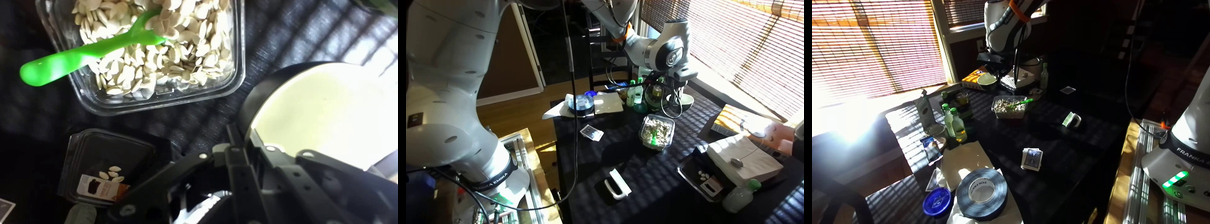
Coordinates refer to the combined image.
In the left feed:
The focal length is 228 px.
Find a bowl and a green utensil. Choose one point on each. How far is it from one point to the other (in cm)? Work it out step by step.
Bowl: pixel (317, 105), depth ≈ 17.9 cm
Green utensil: pixel (68, 62), depth ≈ 21.2 cm
Gap in the image plane ≈ 21.8 cm
Depth gap = 21.2 - 17.9 = 3.3 cm
Straight-line distance = √(gap in the image plane² + depth gap²) = √(21.8² + 3.3²) = 22.0 cm
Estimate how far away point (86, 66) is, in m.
0.247
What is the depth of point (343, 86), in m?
0.164
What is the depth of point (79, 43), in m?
0.250
